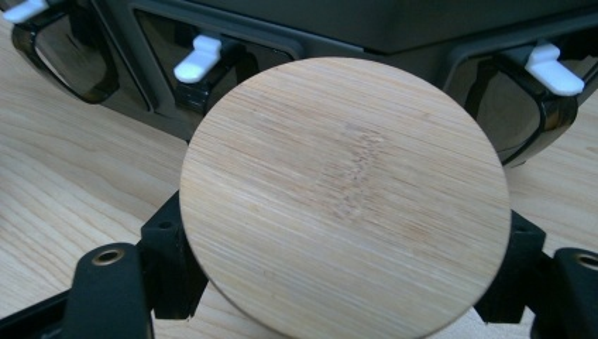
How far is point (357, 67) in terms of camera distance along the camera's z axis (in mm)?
80

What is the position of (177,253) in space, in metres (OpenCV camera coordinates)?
(-0.029, 0.020, 0.073)

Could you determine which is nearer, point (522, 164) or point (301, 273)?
point (301, 273)

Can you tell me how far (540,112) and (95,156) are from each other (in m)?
0.274

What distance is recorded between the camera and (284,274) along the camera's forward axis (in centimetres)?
6.1

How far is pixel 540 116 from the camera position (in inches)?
4.64

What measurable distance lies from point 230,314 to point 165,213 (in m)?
0.112

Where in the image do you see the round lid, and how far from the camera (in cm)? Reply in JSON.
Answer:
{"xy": [346, 191], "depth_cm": 6.8}

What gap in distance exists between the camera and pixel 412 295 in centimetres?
5.9

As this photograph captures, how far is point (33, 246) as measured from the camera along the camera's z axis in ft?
0.630

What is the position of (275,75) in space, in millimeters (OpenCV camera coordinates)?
(-6, -25, 80)

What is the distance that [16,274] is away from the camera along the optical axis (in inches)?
7.18

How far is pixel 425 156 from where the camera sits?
0.071 m

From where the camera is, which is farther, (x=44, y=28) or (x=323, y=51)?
(x=44, y=28)

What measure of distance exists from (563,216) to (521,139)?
108mm

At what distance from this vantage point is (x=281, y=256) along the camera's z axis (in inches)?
2.46

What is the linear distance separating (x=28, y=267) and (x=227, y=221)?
0.196 metres
